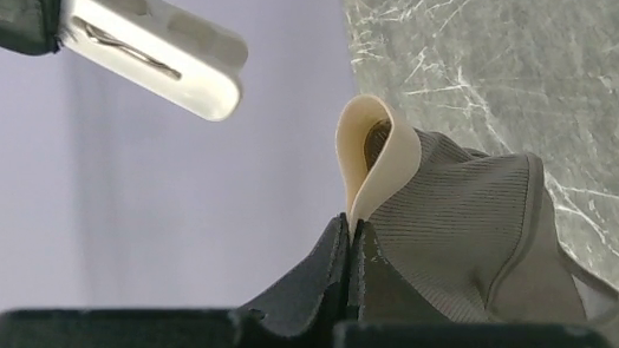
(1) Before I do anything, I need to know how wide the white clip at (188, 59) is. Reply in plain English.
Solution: That'd be about 2.1 centimeters.
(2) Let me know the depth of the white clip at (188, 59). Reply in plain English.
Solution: I'd say 10.8 centimeters.
